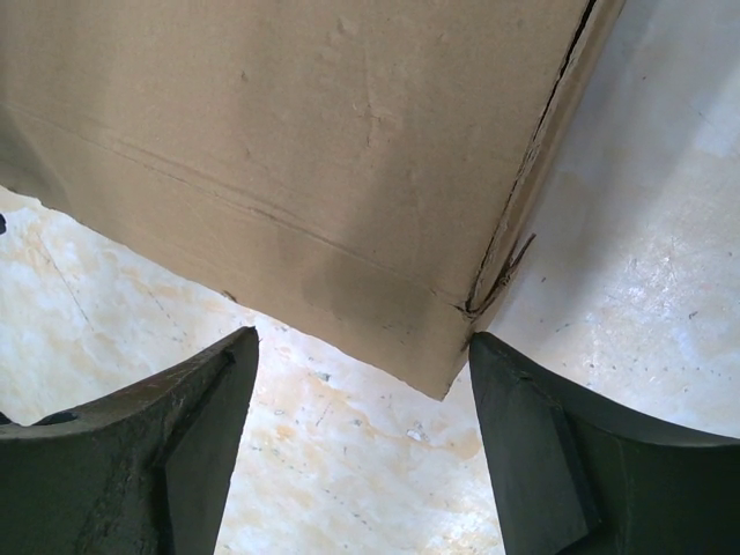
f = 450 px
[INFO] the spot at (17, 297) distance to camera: 352 mm
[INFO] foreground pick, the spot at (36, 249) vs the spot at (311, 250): the spot at (311, 250)
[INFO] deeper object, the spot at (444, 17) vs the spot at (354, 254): the spot at (354, 254)
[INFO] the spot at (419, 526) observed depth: 255 mm
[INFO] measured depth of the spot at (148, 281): 282 mm
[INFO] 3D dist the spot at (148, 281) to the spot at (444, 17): 238 mm
